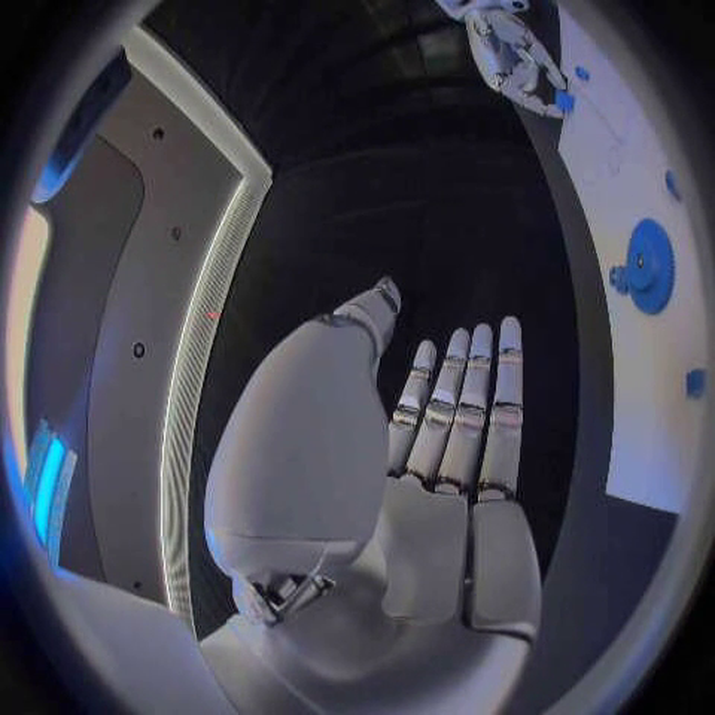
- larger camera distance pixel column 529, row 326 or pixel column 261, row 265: Pixel column 261, row 265.
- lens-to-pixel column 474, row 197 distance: 59.2cm.
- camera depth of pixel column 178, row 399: 107.7cm.
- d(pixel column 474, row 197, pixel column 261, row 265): 113.2cm.
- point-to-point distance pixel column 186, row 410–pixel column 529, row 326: 187.0cm.
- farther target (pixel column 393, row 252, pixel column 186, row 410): Pixel column 186, row 410.
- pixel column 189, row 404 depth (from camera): 113.8cm.
